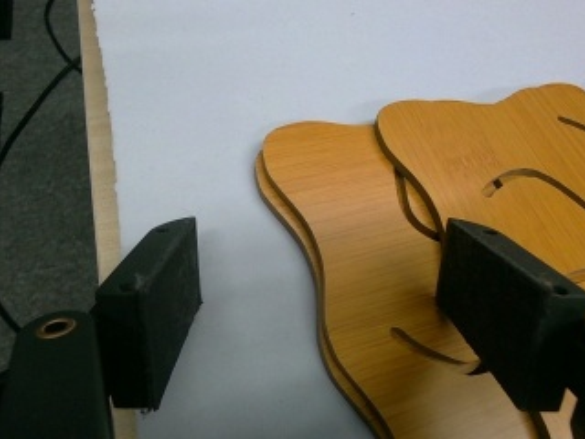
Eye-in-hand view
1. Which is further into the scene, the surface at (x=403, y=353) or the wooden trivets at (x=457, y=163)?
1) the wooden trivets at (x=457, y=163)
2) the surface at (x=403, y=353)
1)
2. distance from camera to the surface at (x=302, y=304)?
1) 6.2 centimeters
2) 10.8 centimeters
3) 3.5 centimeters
2)
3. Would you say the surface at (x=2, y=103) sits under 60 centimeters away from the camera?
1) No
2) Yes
1)
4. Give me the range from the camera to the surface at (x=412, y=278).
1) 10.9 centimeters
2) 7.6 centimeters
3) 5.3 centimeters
1)
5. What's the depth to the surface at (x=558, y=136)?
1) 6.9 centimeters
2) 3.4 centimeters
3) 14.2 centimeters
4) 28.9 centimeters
3)
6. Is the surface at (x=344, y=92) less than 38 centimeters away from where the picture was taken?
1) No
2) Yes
2)
